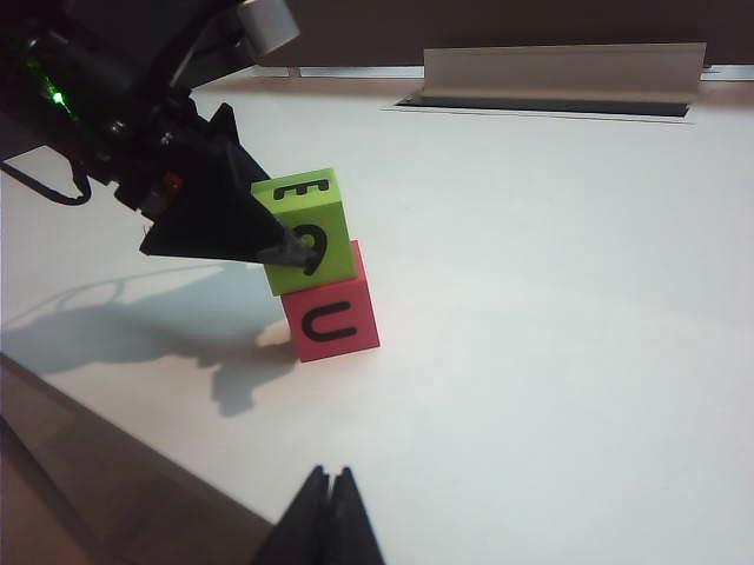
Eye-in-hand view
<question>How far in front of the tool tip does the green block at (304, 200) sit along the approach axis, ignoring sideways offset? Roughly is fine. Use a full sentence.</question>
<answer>For the fingertips to be even with the green block at (304, 200), the arm must advance 0.20 m.</answer>
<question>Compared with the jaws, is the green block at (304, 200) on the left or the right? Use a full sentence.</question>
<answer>With the gripper as reference, the green block at (304, 200) sits to the left.</answer>
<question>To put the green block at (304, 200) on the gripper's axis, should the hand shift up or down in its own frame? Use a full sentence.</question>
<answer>In the gripper's frame, the vertical direction toward the green block at (304, 200) is down.</answer>
